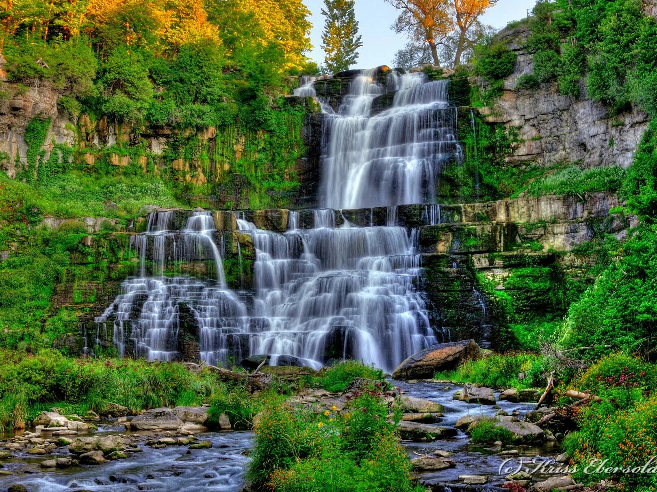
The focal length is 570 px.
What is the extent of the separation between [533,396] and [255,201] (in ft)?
83.3

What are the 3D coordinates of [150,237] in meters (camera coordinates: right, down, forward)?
(-7.85, -0.39, 25.33)

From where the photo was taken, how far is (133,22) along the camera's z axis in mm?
34377

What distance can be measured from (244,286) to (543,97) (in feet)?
64.1

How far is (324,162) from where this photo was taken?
115 feet

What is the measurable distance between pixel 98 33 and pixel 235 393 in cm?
2868

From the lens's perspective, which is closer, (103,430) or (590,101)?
(103,430)

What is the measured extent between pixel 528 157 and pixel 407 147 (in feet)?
22.0

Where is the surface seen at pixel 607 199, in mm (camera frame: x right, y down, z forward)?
(11368, -1888, 22960)

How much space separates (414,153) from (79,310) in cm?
1857

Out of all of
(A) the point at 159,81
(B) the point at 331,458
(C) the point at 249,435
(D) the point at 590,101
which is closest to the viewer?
(B) the point at 331,458

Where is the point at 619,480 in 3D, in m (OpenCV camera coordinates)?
(3.28, 2.65, 6.33)

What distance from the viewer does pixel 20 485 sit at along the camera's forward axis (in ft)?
25.0

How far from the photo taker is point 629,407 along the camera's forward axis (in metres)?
7.87

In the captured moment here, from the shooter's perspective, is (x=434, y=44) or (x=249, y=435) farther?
(x=434, y=44)

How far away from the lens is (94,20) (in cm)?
3352

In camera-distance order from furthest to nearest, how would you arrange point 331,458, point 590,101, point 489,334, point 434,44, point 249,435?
1. point 434,44
2. point 590,101
3. point 489,334
4. point 249,435
5. point 331,458

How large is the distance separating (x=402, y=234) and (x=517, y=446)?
54.2ft

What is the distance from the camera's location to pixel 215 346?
21354 mm

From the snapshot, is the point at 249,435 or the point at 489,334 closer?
the point at 249,435

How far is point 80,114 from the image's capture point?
109 feet

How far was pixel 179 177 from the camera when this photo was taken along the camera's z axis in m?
35.0

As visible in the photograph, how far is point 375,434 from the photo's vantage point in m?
6.72
